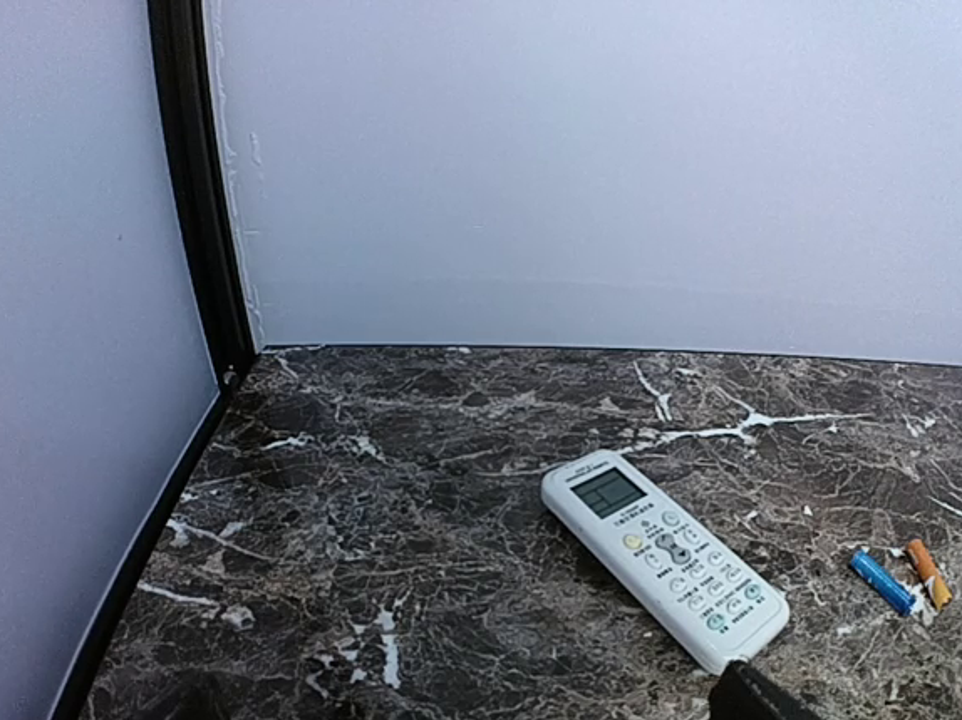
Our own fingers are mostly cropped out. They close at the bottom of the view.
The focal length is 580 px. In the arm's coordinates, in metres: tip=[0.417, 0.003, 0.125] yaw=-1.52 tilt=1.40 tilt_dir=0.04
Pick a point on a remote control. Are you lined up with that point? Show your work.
Remote control: pixel (666, 561)
Spot straight below the gripper: below the picture
Gap right in the picture ≈ 0.087 m
Gap up in the picture ≈ 0.109 m
Picture right, in the arm's axes = (cos(yaw), sin(yaw)) = (cos(-1.52), sin(-1.52)) = (0.051, -0.999)
Picture up, in the arm's axes = (-sin(yaw), cos(yaw)) = (0.999, 0.051)
Move = gap right × picture right + gap up × picture up = 0.087 × (0.051, -0.999) + 0.109 × (0.999, 0.051) = (0.113, -0.081) m
New position = tip + move = (0.417, 0.003) + (0.113, -0.081) = (0.530, -0.078) m
Distance to move = √(0.113² + (-0.081)²) = 0.139 m
Lined up (within 0.02 m)? 0.139 ≥ 0.02, so no
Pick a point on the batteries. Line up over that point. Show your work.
Batteries: pixel (884, 580)
Spot straight below the gripper: below the picture
Gap right in the picture ≈ 0.211 m
Gap up in the picture ≈ 0.091 m
Picture right, in the arm's axes = (cos(yaw), sin(yaw)) = (cos(-1.52), sin(-1.52)) = (0.051, -0.999)
Picture up, in the arm's axes = (-sin(yaw), cos(yaw)) = (0.999, 0.051)
Move = gap right × picture right + gap up × picture up = 0.211 × (0.051, -0.999) + 0.091 × (0.999, 0.051) = (0.102, -0.206) m
New position = tip + move = (0.417, 0.003) + (0.102, -0.206) = (0.519, -0.203) m
Distance to move = √(0.102² + (-0.206)²) = 0.230 m
Lined up before moving (within 0.02 m)? 0.230 ≥ 0.02, so no
